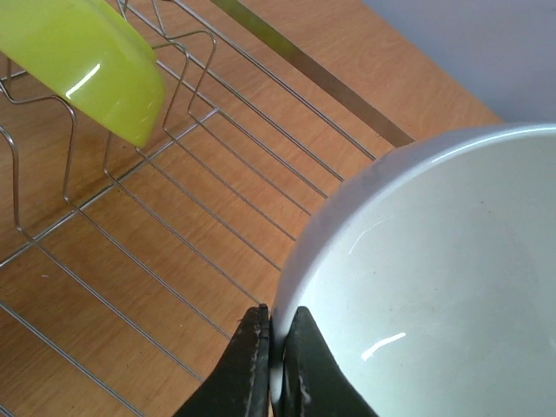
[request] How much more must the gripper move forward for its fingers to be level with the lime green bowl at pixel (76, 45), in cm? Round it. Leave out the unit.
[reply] 11
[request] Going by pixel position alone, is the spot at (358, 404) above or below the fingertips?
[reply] Below.
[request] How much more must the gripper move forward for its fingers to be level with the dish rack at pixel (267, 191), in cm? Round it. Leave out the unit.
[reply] 22
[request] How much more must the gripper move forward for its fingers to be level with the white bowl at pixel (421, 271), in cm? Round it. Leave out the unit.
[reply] 3
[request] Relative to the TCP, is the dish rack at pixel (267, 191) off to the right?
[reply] Nope.
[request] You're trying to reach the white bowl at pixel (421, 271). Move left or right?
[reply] right
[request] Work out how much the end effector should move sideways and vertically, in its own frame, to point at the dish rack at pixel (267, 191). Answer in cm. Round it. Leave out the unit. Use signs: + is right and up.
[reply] (-1, -5)
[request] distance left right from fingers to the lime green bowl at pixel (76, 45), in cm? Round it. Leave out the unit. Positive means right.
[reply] -10
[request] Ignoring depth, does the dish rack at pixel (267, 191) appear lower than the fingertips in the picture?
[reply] Nope.
